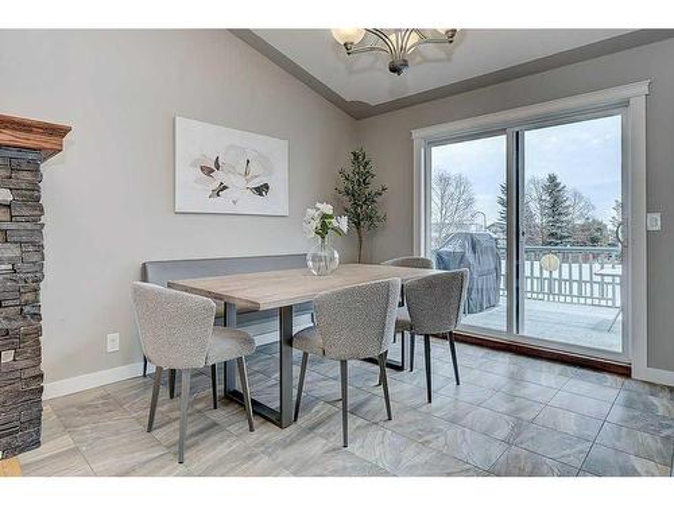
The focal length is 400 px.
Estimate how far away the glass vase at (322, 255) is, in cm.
266.0
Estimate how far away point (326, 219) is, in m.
2.598
